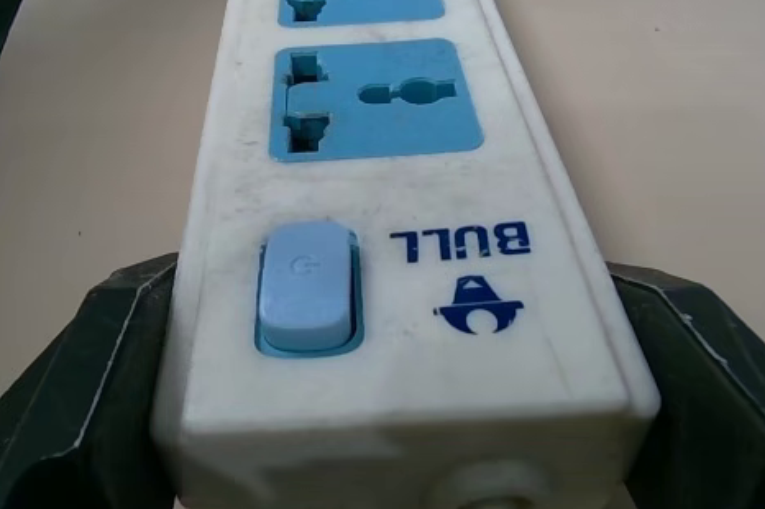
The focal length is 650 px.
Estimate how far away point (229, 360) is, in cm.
7.1
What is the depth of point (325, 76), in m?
0.108
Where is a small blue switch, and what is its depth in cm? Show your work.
Location: (302, 289)
Endpoints: (308, 222), (308, 355)
Span in the image = 355 - 222 = 133 px
True span: about 1.6 cm
Distance from the camera = focal length * true span / span in the image = 650 * 1.6 / 133 = 7.8 cm
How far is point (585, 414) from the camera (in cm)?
6.6
